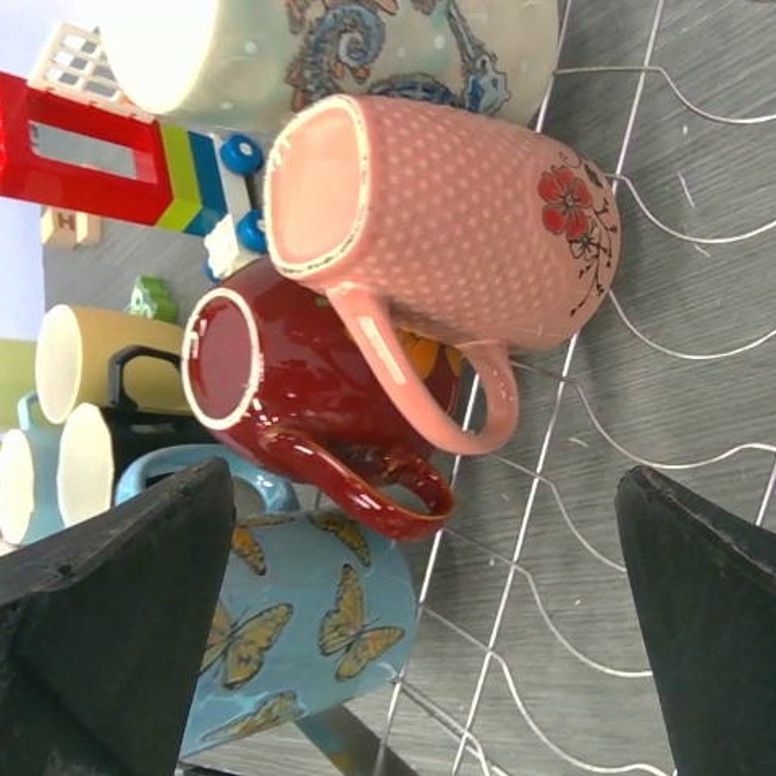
**Question:** Is the cream mug @ (220, 63) closer to the image's left edge than to its right edge?
**Answer:** yes

**Question:** To push the red mug @ (291, 403) toward the gripper, which side of it should your hand go on, left or right, as seen from the camera?
**Answer:** left

**Question:** In a y-up frame laid over the photo, is the y component of the offset vector from the blue mug @ (262, 492) toward the cup positive or negative?
**Answer:** positive

**Question:** Which of the blue mug @ (262, 492) or the cup would a ball rolled straight from the camera at constant speed take longer to hit, if aimed at each in turn?
**Answer:** the blue mug

**Question:** Is the sign of range_to(the blue mug @ (262, 492)) minus range_to(the cup) positive or negative?
**Answer:** positive

**Question:** Is the cream mug @ (220, 63) more or less of a hazard to an arm working on the left side of the view than to one on the right?
**Answer:** more

